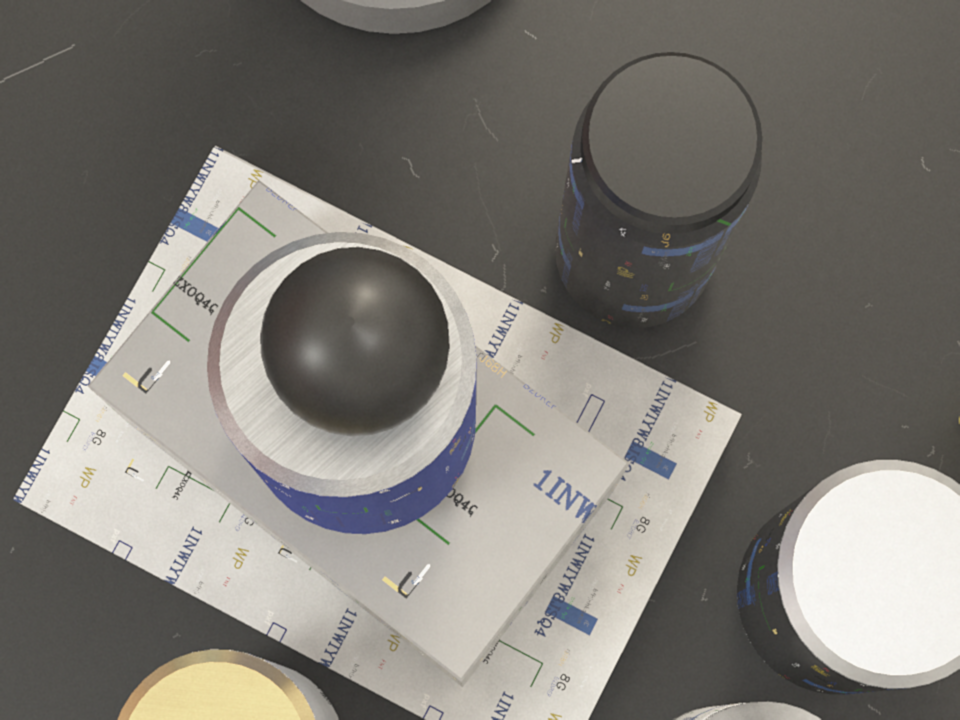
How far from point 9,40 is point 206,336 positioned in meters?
0.20

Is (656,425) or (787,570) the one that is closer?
(787,570)

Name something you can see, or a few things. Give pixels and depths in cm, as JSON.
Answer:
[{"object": "jar", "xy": [655, 187], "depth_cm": 61.0}]

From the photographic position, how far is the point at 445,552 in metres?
0.63

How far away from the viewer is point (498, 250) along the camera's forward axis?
2.508ft

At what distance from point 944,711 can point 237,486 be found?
0.28m

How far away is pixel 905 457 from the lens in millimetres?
750

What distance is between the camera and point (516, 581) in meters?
0.63

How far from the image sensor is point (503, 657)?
0.70 metres

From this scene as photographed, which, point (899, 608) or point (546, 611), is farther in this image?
point (546, 611)

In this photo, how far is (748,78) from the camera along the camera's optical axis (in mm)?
778

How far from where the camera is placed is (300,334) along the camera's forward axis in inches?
19.21

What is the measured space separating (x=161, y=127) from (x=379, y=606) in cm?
24.2

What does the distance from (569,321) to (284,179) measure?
125 mm

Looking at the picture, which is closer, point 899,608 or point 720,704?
point 899,608

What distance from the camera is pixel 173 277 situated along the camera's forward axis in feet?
2.39

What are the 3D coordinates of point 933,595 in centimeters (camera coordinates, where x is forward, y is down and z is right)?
(63.0, 7.6, 14.6)

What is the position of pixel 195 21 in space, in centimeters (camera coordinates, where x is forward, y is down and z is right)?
(78.1, -13.5, -11.4)
